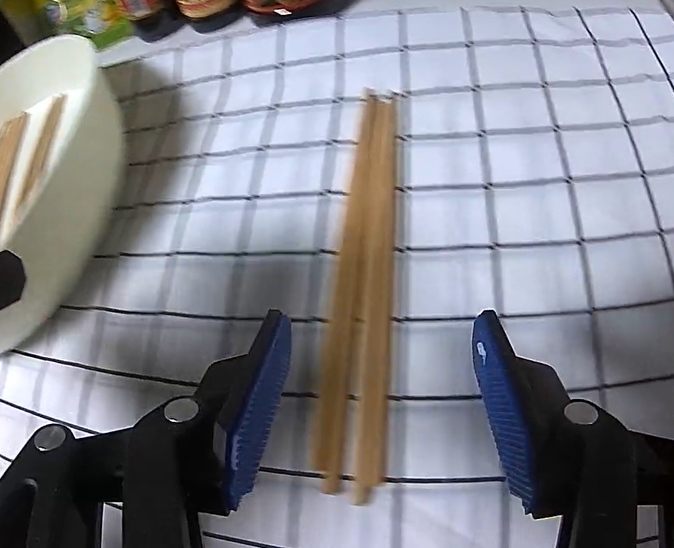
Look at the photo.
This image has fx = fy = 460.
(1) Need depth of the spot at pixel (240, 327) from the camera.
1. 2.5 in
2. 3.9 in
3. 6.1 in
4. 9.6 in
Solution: 4.
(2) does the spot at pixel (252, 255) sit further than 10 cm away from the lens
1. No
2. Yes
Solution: 2.
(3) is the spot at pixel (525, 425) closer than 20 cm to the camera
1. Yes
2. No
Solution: 1.
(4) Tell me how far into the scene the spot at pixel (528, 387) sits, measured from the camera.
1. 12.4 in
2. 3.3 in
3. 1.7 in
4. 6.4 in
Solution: 2.
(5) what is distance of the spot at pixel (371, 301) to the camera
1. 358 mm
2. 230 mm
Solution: 2.
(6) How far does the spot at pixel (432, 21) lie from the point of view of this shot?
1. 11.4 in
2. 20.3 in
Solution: 1.
